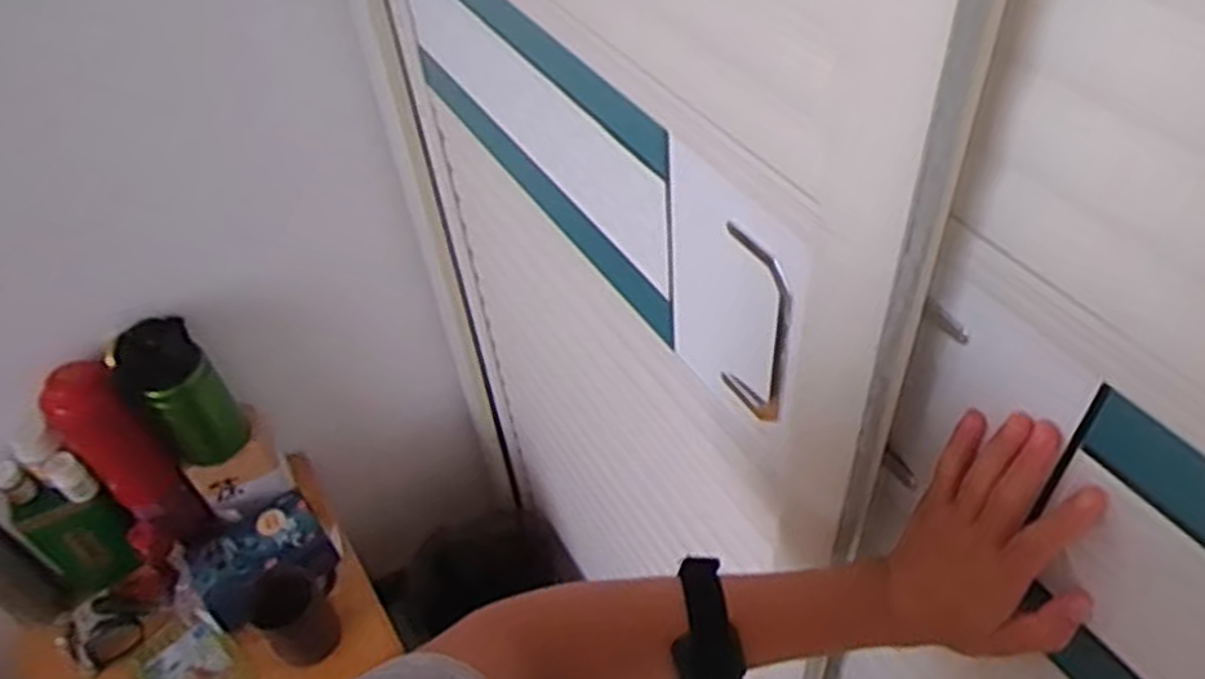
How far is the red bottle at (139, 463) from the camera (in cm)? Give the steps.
Endpoints: (58, 367), (186, 545)
Physical size ≈ 27.4 cm
Size in the image = √((186 − 58)² + (545 − 367)²) = 219 px
Focal length ≈ 860 px
Distance from the camera = focal length × physical size / size in the image = 860 × 27.4 / 219 = 107.6 cm
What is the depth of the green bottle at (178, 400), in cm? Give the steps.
Endpoints: (132, 325), (224, 463)
Physical size ≈ 20.6 cm
Size in the image = √((224 − 132)² + (463 − 325)²) = 166 px
Distance from the camera = focal length × physical size / size in the image = 860 × 20.6 / 166 = 106.7 cm
